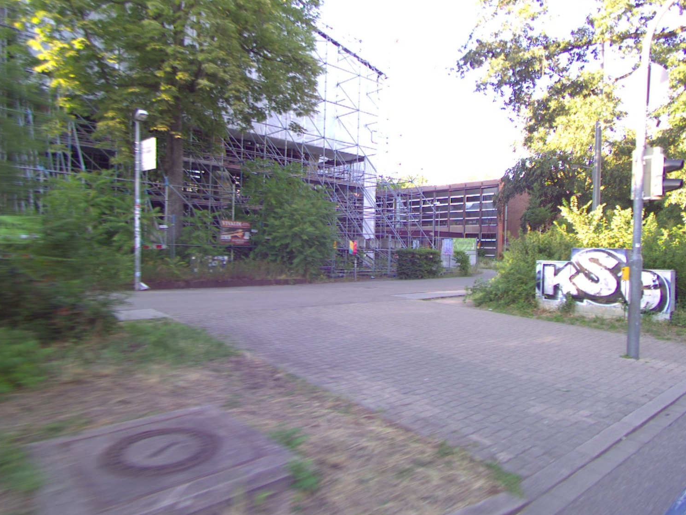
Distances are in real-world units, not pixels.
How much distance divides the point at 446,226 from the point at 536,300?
134ft

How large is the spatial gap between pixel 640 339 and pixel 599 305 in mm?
2159

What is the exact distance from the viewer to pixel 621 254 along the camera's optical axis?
9758 mm

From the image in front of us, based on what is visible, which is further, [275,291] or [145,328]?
[275,291]

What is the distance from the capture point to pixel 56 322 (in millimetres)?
5479

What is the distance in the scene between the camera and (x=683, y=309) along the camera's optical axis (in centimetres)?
909

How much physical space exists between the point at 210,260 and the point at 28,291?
30.5 ft

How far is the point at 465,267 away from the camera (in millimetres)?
23041

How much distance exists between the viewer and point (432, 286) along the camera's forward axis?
15720mm

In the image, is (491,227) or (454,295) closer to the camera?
(454,295)

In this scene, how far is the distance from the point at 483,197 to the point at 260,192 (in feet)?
110

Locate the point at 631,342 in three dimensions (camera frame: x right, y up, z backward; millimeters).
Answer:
(4316, -1212, -6884)

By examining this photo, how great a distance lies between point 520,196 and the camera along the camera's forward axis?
1874 inches

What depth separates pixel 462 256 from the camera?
74.9ft

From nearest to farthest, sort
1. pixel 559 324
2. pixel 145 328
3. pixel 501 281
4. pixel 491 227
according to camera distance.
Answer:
pixel 145 328 → pixel 559 324 → pixel 501 281 → pixel 491 227

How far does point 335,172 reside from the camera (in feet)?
94.2

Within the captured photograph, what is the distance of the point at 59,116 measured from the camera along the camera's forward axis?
378 cm

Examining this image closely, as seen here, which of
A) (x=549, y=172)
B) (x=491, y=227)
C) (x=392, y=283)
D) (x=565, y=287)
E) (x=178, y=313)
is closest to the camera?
(x=178, y=313)

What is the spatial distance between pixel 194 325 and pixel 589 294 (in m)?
8.39

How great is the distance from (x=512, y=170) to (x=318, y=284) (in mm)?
30774

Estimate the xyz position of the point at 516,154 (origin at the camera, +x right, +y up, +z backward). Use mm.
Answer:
(15050, 8569, -39802)

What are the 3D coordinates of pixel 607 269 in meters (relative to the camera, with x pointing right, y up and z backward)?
(5.74, -0.26, -10.00)

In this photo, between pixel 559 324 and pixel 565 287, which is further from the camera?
pixel 565 287
